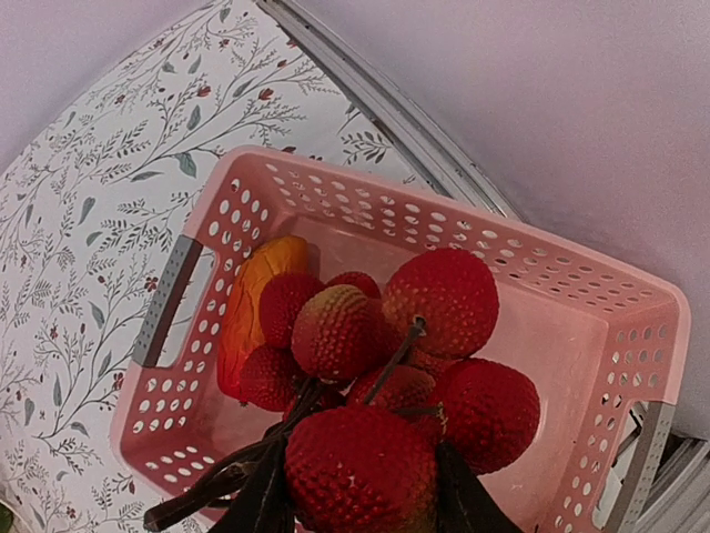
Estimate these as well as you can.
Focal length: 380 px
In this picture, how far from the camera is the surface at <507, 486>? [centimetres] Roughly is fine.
21 cm
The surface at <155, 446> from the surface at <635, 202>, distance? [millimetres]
329 mm
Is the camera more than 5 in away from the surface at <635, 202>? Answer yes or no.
yes
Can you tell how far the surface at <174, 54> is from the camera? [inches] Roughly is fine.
14 in
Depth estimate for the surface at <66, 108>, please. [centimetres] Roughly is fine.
38 cm
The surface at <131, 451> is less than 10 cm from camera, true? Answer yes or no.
no
